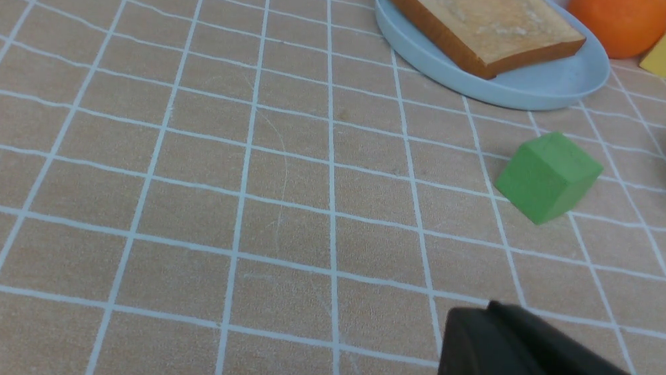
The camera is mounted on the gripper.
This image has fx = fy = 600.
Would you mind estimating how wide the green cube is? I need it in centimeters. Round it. 5 cm.
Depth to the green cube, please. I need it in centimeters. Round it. 32 cm.
